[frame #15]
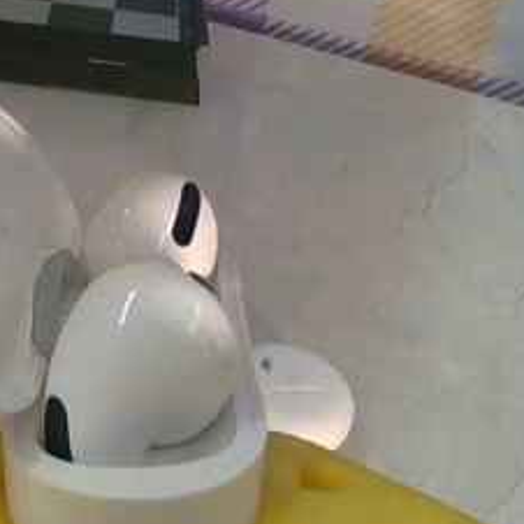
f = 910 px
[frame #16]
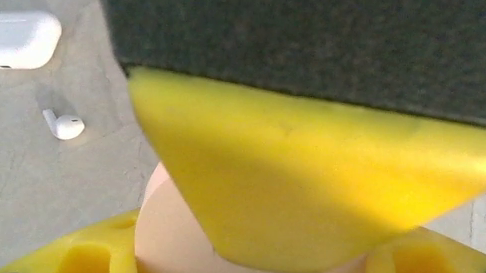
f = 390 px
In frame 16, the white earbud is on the left.
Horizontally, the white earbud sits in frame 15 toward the left.
